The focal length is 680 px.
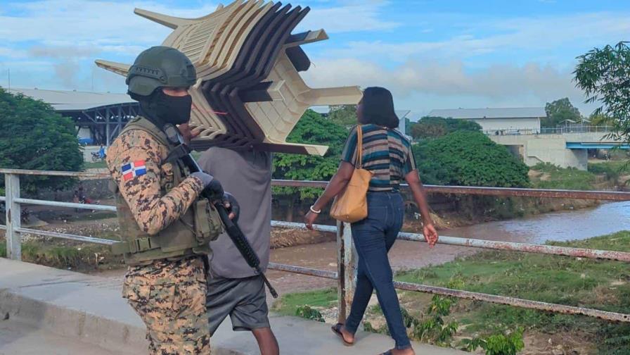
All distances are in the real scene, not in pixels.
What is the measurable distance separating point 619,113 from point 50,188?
77.4 feet

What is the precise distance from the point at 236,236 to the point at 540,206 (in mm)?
29314

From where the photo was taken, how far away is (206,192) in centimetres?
262

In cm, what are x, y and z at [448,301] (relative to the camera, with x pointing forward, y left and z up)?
(507, -100, -92)

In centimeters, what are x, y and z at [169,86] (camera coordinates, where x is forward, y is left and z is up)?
(252, 54, 34)

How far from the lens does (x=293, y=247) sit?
21734 millimetres

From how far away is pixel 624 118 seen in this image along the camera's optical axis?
5.04 m

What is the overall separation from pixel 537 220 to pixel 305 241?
1133 centimetres

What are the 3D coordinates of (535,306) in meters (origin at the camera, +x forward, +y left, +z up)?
(3.62, -1.18, -0.69)

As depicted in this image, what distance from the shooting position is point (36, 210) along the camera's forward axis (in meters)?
24.4

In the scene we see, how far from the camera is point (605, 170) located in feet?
130

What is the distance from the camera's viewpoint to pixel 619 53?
4.81 m

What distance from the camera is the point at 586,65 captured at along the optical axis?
490cm

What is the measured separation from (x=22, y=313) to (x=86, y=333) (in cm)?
91

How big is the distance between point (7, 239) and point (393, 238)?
5.07 metres

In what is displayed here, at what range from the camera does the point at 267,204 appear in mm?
3426

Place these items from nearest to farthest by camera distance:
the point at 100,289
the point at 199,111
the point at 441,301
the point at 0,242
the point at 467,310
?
the point at 199,111 → the point at 441,301 → the point at 100,289 → the point at 467,310 → the point at 0,242

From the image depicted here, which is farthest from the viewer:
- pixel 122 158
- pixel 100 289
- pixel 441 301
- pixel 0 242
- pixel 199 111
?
pixel 0 242

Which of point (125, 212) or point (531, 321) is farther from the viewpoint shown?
point (531, 321)

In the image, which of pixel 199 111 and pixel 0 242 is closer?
pixel 199 111

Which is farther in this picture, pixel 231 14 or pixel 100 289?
pixel 100 289

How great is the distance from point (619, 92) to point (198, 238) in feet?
12.2

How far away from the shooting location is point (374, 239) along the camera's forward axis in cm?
354
